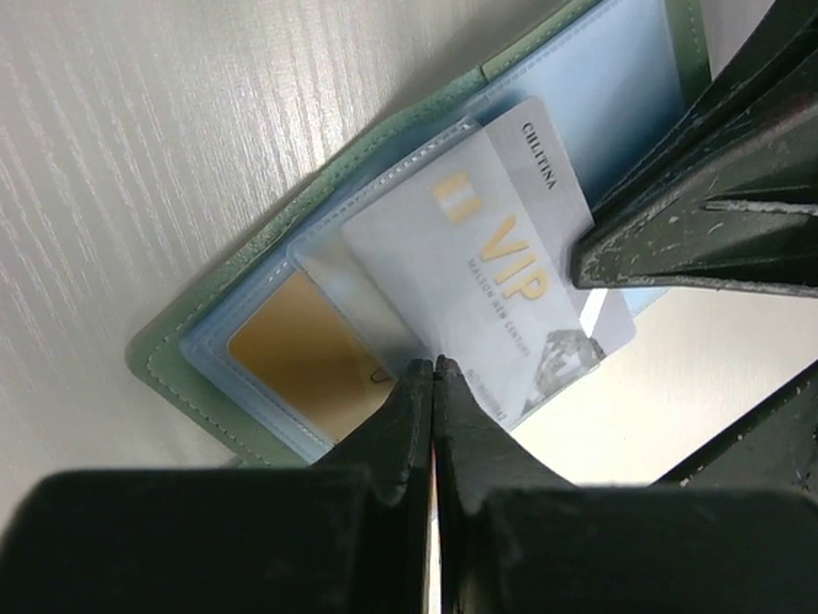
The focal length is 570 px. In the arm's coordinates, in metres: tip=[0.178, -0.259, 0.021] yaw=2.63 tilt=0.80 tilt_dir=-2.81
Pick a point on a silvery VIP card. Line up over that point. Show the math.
Silvery VIP card: at (449, 244)
Where the gripper would land: (411, 359)
Offset right in the picture ≈ 0.004 m
Offset up in the picture ≈ 0.033 m
Picture right, in the arm's axes = (cos(yaw), sin(yaw)) = (cos(2.63), sin(2.63)) = (-0.872, 0.490)
Picture up, in the arm's axes = (-sin(yaw), cos(yaw)) = (-0.490, -0.872)
Move = offset right × picture right + offset up × picture up = 0.004 × (-0.872, 0.490) + 0.033 × (-0.490, -0.872) = (-0.020, -0.027) m
New position = tip + move = (0.178, -0.259) + (-0.020, -0.027) = (0.158, -0.286) m
Length of the move = √((-0.020)² + (-0.027)²) = 0.034 m
Lined up to begin with (within 0.02 m)? 0.034 ≥ 0.02, so no
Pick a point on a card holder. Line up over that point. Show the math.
Card holder: at (155, 358)
Where the gripper would land: (411, 359)
Offset right in the picture ≈ -0.064 m
Offset up in the picture ≈ 0.016 m
Picture right, in the arm's axes = (cos(yaw), sin(yaw)) = (cos(2.63), sin(2.63)) = (-0.872, 0.490)
Picture up, in the arm's axes = (-sin(yaw), cos(yaw)) = (-0.490, -0.872)
Move = offset right × picture right + offset up × picture up = -0.064 × (-0.872, 0.490) + 0.016 × (-0.490, -0.872) = (0.048, -0.045) m
New position = tip + move = (0.178, -0.259) + (0.048, -0.045) = (0.226, -0.304) m
Length of the move = √(0.048² + (-0.045)²) = 0.066 m
Lined up to begin with (within 0.02 m)? 0.066 ≥ 0.02, so no
